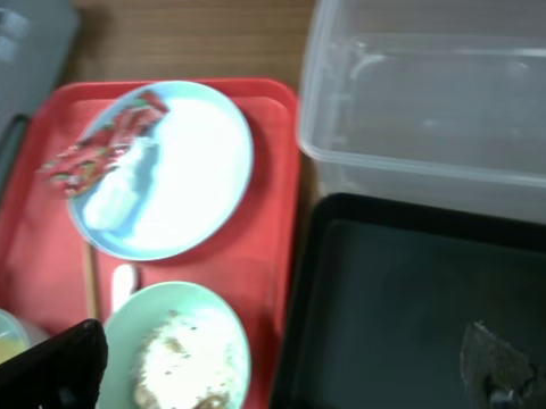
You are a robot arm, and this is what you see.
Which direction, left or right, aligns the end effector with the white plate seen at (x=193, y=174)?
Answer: Left.
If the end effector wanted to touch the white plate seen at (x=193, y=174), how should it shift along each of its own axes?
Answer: Left: 0.09 meters, then down: 0.05 meters, then forward: 0.27 meters.
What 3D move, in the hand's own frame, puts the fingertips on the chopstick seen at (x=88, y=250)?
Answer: Left: 0.19 meters, then down: 0.12 meters, then forward: 0.23 meters.
